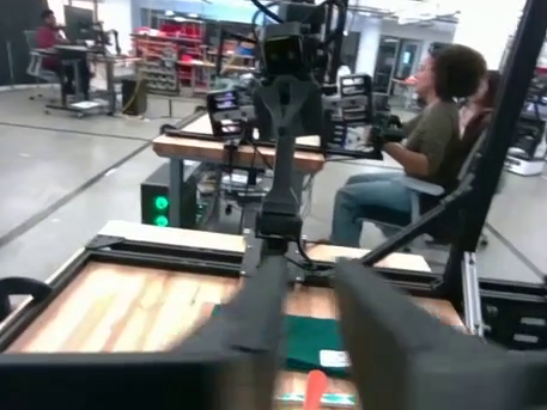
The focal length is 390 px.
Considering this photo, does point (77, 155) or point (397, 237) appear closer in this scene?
point (397, 237)

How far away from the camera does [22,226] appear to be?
2674 mm

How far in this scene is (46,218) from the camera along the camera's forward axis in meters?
2.821

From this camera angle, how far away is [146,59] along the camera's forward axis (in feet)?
17.649

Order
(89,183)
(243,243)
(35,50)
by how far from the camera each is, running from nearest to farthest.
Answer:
(243,243)
(89,183)
(35,50)

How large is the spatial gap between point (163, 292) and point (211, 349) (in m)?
0.692

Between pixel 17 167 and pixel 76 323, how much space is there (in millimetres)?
3734

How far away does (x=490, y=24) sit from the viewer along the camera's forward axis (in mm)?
4550

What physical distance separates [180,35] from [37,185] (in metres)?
3.000

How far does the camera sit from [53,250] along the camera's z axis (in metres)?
2.432

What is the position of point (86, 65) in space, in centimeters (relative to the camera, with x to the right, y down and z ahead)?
(-257.1, -192.9, 536.8)

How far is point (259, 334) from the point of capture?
0.067 m

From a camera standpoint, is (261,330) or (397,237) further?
(397,237)

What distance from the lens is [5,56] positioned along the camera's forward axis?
16.368 ft

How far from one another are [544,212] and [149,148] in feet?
14.300

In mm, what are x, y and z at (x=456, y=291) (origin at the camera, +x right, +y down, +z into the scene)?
(359, 169, 747)

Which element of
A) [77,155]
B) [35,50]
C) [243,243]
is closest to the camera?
[243,243]

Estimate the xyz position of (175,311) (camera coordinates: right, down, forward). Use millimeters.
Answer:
(-168, 183, 666)

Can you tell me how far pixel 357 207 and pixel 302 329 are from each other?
3.938ft

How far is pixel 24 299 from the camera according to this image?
0.637 m

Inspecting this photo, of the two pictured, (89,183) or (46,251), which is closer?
(46,251)

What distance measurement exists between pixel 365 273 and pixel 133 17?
19.895 feet

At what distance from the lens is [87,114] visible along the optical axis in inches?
226.26
